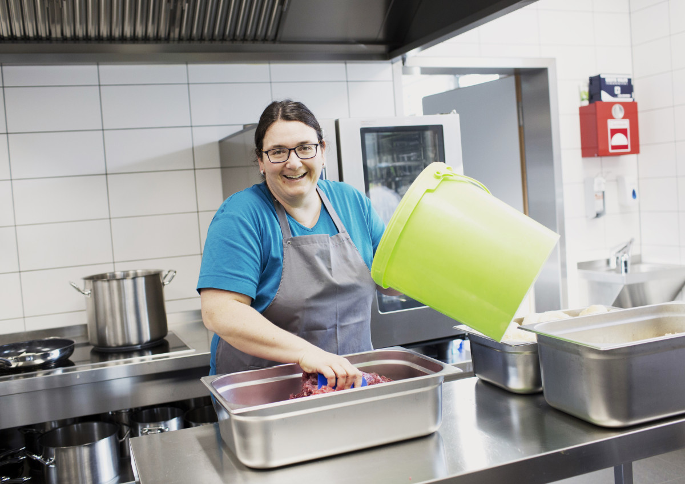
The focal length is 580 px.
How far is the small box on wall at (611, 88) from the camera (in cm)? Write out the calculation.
Edges: (588, 89), (633, 87)
Physical size ≈ 25.0 cm
Size in pixels = √((633 - 588)² + (89 - 87)²) = 45 px
Distance from the camera = focal length × physical size / size in pixels = 580 × 25.0 / 45 = 322.2 cm
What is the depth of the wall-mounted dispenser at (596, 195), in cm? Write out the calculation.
Edges: (594, 177), (594, 218)
Physical size ≈ 23.1 cm
Size in pixels = 218 - 177 = 41 px
Distance from the camera = focal length × physical size / size in pixels = 580 × 23.1 / 41 = 326.8 cm
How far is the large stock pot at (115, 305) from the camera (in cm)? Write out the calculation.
Edges: (69, 282), (170, 282)
Physical size ≈ 36.2 cm
Size in pixels = 170 - 69 = 101 px
Distance from the camera = focal length × physical size / size in pixels = 580 × 36.2 / 101 = 207.9 cm
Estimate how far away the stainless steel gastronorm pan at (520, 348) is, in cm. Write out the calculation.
Edges: (457, 329), (604, 306)
Physical size ≈ 31.7 cm
Size in pixels = √((604 - 457)² + (329 - 306)²) = 149 px
Distance from the camera = focal length × physical size / size in pixels = 580 × 31.7 / 149 = 123.4 cm
